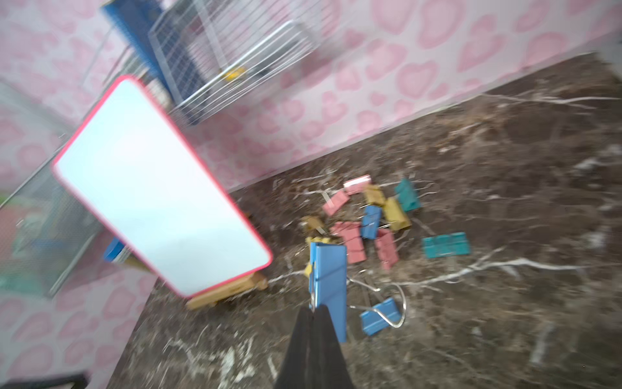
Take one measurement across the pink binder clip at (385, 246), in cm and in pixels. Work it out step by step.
Physical span ~ 5.7 cm
Edge pixels: (381, 228), (390, 267)
Span in pixels = sqrt((390 - 381)**2 + (267 - 228)**2) = 40 px
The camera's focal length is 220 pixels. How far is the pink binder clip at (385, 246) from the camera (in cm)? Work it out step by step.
Distance from the camera = focal length * physical span / span in pixels = 220 * 5.7 / 40 = 31.4 cm
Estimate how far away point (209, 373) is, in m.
0.425
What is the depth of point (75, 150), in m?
0.369
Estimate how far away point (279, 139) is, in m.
0.605
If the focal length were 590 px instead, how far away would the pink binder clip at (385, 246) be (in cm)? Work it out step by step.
Distance from the camera = focal length * physical span / span in pixels = 590 * 5.7 / 40 = 84.1 cm
